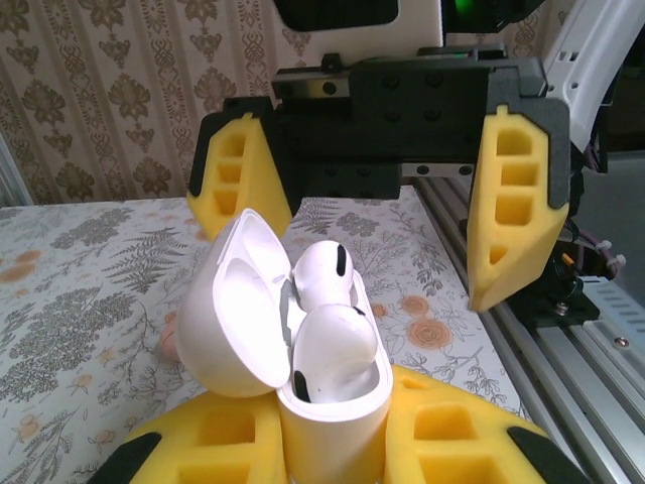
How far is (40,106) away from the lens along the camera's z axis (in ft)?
2.093

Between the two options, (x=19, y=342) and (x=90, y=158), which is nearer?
(x=19, y=342)

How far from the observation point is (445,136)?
0.164 m

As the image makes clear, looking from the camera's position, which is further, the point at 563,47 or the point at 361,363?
the point at 563,47

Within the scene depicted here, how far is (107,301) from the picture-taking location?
1.392ft

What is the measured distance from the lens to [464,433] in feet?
0.219

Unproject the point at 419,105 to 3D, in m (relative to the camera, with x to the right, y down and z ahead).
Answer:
(0.037, -0.054, 0.154)

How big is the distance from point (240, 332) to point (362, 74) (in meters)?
0.120

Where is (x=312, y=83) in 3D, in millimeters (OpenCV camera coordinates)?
(-5, -67, 165)

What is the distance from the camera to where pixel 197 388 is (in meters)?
0.317

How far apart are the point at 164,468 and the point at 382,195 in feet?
0.523

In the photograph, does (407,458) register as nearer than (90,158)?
Yes

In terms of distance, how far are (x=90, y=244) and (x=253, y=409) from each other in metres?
0.567

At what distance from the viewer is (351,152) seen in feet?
0.599

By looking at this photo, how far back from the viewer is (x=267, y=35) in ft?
1.934

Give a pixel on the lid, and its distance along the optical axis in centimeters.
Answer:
(234, 313), 6.3 centimeters

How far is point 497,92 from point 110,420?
33.2 cm

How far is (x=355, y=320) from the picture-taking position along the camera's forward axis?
6.9 cm
